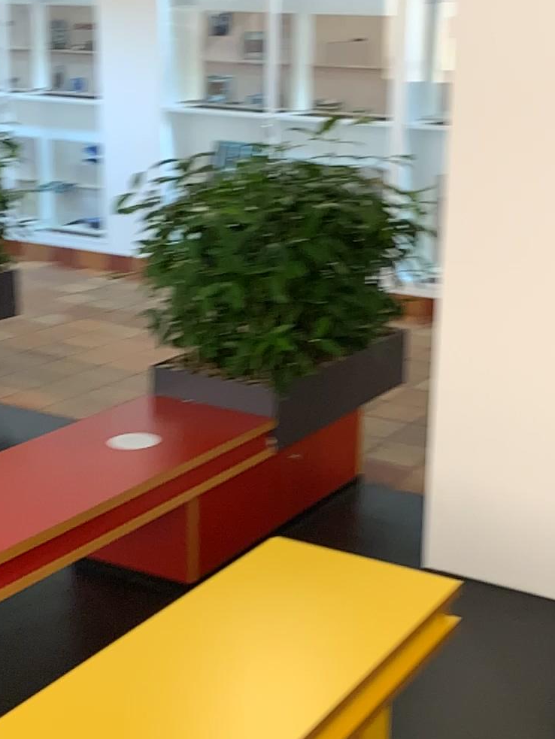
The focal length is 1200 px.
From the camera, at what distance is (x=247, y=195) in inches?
153

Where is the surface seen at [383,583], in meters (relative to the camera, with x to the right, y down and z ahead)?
(0.24, 0.48, 2.70)

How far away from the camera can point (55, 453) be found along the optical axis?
3.53 m

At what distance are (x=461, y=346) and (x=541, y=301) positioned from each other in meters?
0.31

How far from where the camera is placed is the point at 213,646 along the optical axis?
2.42 meters

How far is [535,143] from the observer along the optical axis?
130 inches

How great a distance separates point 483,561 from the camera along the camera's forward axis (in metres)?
3.70

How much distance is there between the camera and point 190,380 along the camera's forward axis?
4065mm

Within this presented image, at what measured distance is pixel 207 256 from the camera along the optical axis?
3815 millimetres

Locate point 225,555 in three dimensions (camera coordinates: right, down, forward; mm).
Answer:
(-165, 588, 3825)

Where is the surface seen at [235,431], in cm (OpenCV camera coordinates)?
(-13, 20, 382)

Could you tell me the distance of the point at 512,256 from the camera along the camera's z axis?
134 inches

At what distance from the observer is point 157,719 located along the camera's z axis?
2.17 meters
